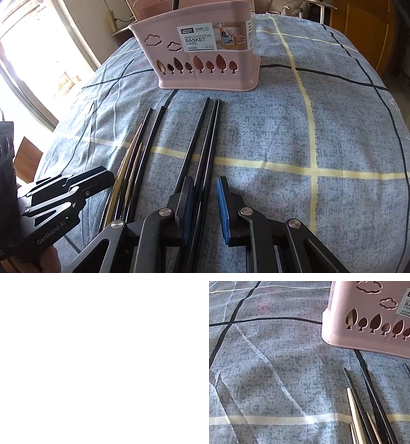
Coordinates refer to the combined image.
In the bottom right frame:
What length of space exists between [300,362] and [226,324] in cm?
13.2

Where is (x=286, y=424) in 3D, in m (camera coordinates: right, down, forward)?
(-0.018, 0.045, 0.137)

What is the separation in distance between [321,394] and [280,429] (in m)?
0.048

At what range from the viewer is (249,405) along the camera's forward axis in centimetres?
14.7

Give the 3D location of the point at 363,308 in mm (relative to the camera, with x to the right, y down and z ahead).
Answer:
(54, -60, 194)

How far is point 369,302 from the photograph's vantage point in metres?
0.188

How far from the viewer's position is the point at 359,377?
0.596ft

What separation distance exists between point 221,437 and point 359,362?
151 mm

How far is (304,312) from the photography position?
276 millimetres

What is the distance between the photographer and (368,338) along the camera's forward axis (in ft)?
0.713

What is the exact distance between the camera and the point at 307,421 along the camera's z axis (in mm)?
140

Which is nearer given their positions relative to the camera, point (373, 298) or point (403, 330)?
point (373, 298)

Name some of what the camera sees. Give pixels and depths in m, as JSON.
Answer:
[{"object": "pink divided basket", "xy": [390, 301], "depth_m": 0.183}, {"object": "cloth-covered table", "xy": [222, 400], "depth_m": 0.149}]

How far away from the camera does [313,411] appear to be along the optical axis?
0.147 metres

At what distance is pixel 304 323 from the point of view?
25.3 centimetres

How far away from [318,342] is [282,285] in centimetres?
21.4

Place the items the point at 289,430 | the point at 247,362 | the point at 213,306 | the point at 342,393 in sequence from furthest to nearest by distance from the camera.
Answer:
1. the point at 213,306
2. the point at 247,362
3. the point at 342,393
4. the point at 289,430

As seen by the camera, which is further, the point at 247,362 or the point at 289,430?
the point at 247,362
